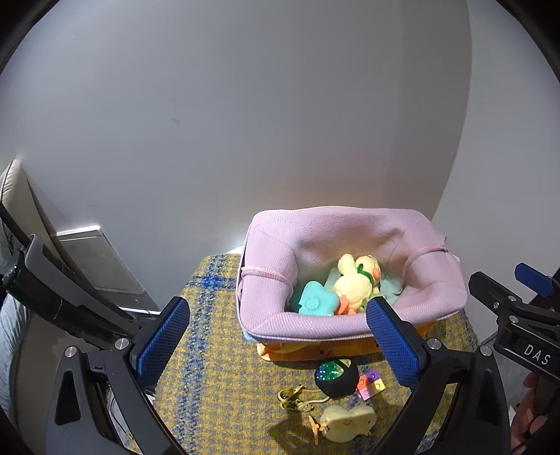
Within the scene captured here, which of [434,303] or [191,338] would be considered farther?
[191,338]

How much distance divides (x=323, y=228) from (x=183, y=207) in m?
0.30

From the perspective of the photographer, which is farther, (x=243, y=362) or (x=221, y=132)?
(x=221, y=132)

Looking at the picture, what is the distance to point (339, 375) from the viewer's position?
229mm

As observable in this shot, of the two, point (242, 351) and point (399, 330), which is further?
point (242, 351)

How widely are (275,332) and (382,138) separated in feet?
1.21

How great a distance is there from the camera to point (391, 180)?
39.7 cm

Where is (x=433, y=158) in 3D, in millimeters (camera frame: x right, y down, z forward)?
(340, -170, 352)

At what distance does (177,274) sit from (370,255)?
0.54 meters

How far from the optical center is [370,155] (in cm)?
36.2

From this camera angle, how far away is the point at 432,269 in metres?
0.24

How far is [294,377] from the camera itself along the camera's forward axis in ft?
0.91

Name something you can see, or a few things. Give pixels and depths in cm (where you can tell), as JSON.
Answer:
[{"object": "teal flower toy", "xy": [317, 303], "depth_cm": 29.9}, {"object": "yellow-blue cloth", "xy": [217, 368], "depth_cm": 28.9}, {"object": "yellow duck plush", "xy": [354, 284], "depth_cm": 31.7}, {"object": "small flat yellow chick", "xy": [348, 422]}, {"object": "pink basket", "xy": [350, 326], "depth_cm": 19.6}, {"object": "black ball toy", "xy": [336, 376], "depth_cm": 22.9}]

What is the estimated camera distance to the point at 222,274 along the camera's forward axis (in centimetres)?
43.1

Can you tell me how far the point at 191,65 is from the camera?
243mm

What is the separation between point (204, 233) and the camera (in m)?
0.49

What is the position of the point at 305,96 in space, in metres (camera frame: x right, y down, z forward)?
(0.046, -0.227, 0.292)

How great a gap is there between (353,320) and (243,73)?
1.217ft
